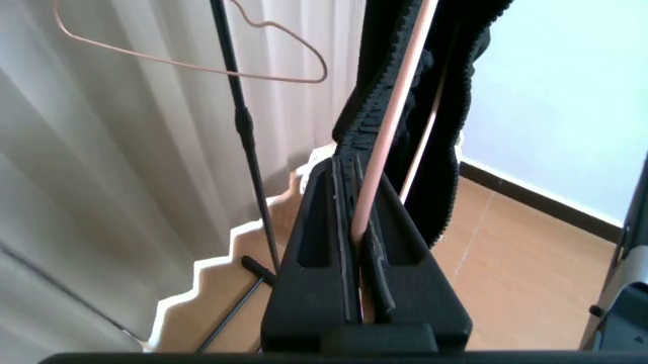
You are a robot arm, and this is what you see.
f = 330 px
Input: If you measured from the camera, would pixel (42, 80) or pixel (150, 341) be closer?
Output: pixel (42, 80)
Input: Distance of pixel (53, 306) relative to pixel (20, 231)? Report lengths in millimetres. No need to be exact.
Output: 242 mm
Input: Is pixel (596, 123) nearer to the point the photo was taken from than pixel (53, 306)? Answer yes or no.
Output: no
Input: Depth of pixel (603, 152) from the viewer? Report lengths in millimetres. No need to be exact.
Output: 1241 mm
